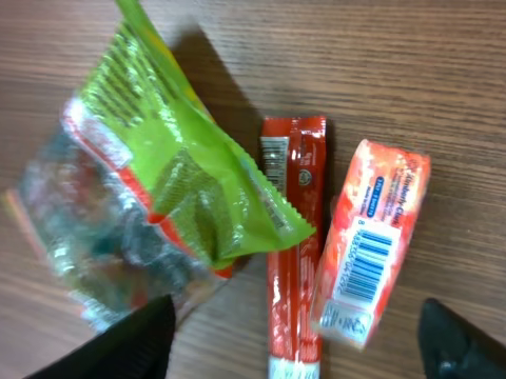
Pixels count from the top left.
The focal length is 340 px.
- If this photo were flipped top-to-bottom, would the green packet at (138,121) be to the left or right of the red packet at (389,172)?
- Left.
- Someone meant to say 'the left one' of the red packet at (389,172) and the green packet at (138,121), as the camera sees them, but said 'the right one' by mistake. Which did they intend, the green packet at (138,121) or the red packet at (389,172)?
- The green packet.
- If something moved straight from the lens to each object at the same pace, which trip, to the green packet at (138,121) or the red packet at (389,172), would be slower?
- The green packet.
